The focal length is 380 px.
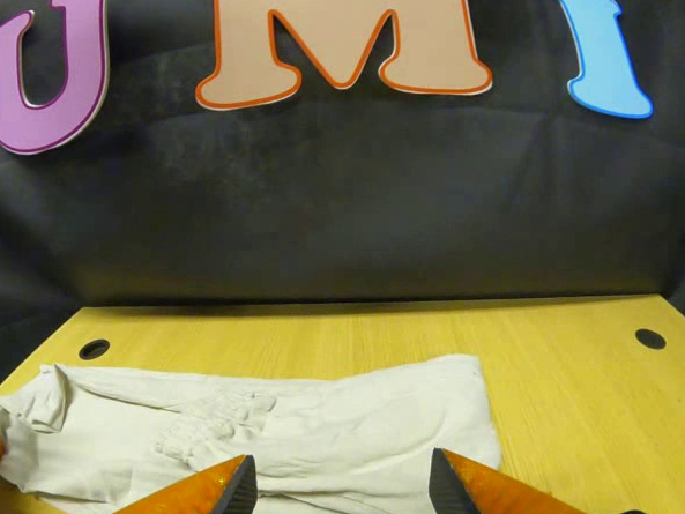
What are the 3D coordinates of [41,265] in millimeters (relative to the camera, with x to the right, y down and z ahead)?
(-535, -8, 499)

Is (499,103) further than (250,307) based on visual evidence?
No

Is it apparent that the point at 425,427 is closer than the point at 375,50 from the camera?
Yes

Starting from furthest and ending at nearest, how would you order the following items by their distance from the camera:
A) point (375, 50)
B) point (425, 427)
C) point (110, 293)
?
1. point (110, 293)
2. point (375, 50)
3. point (425, 427)

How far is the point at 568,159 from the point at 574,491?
1.515ft

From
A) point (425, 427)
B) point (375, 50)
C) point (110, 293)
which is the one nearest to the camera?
point (425, 427)

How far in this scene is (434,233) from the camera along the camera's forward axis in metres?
0.497

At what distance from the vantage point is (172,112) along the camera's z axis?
1.317ft

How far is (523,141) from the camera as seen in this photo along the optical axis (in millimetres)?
434

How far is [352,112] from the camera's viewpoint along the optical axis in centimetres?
42.1

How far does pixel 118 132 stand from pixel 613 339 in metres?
0.764

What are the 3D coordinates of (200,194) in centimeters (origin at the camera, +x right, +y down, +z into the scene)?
(-18.8, -9.9, 46.6)

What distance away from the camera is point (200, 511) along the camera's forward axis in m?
0.085

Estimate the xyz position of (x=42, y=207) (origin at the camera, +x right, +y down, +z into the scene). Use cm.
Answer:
(-47.7, -11.3, 44.6)

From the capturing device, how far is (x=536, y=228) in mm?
481

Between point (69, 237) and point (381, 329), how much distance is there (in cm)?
52.1

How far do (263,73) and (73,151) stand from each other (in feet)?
0.978

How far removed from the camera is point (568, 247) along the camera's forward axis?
48.9cm

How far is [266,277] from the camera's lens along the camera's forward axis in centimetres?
53.8

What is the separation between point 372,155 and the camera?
449mm

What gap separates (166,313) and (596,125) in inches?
29.89

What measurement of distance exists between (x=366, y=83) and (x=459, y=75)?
119 mm

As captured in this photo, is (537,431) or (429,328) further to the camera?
(429,328)
